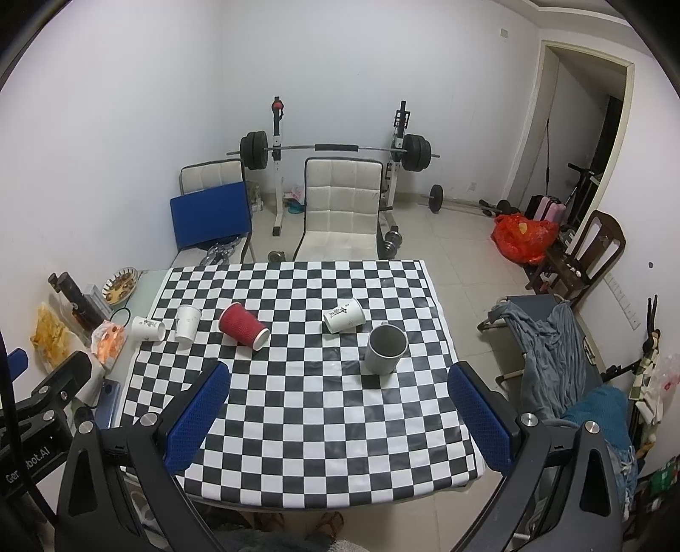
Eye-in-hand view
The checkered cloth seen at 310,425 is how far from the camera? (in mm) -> 514 mm
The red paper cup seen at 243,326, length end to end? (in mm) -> 130 mm
